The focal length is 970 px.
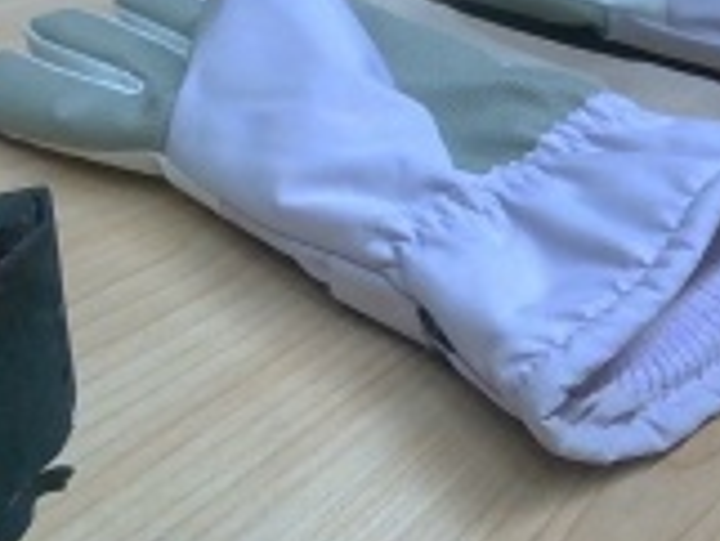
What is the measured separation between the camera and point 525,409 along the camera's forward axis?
6.72 inches

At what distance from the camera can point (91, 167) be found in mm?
282

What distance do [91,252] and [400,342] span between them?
0.083 meters

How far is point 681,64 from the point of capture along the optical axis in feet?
1.155

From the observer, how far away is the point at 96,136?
264 mm

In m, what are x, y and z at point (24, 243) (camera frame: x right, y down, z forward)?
(-0.028, -0.002, 0.083)

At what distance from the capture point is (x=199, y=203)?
266mm

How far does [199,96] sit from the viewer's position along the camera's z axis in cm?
24.7

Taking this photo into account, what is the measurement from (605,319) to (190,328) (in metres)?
0.094

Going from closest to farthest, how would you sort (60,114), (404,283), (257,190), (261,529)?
(261,529) < (404,283) < (257,190) < (60,114)

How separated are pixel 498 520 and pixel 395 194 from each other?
7.3 cm

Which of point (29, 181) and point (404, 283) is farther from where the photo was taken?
point (29, 181)

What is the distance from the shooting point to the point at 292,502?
0.178 m

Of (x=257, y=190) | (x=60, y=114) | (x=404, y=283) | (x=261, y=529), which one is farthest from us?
(x=60, y=114)

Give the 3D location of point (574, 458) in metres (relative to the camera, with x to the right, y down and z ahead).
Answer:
(0.039, 0.034, 0.175)

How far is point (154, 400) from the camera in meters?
0.201

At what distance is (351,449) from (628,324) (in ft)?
0.189

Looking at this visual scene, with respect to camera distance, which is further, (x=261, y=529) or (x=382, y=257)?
(x=382, y=257)

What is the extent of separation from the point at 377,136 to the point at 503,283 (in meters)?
0.057

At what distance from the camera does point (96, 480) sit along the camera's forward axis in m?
0.183

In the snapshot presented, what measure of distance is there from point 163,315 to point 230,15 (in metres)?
0.083

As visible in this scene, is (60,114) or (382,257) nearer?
(382,257)

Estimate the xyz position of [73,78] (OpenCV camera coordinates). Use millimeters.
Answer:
(-80, -55, 278)
